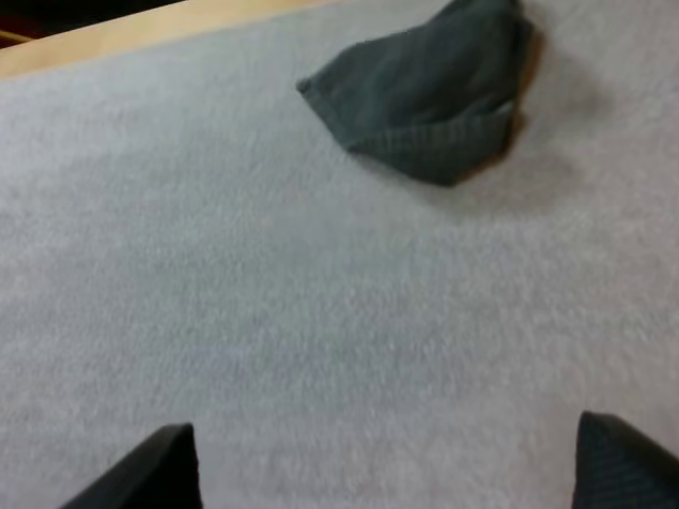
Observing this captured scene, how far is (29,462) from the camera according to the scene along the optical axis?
1.597 feet

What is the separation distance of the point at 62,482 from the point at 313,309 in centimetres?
21.8

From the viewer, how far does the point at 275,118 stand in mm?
555

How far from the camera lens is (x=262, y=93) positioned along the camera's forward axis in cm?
57.5

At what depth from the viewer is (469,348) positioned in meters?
0.401

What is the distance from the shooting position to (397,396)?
1.325ft

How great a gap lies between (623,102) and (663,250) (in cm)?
11.5

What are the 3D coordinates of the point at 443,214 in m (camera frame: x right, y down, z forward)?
(0.072, -0.028, 0.451)

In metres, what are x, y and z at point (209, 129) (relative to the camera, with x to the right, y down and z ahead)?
(-0.115, -0.110, 0.578)

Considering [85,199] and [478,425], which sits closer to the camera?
[478,425]

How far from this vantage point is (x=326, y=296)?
1.494ft

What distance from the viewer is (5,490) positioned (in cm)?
48.4

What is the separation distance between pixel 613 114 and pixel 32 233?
1.627ft

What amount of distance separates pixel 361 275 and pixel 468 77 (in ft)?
0.530

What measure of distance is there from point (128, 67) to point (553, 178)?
0.443 meters

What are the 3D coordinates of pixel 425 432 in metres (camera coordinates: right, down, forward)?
(0.051, 0.106, 0.387)

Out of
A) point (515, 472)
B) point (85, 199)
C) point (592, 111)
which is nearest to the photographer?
point (515, 472)

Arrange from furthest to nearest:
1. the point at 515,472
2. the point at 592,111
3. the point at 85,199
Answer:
the point at 85,199 → the point at 592,111 → the point at 515,472

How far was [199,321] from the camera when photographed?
487 millimetres

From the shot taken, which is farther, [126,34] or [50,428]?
[126,34]

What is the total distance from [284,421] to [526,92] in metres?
0.288

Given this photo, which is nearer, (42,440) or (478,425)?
(478,425)

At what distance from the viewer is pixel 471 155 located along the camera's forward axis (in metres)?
0.457
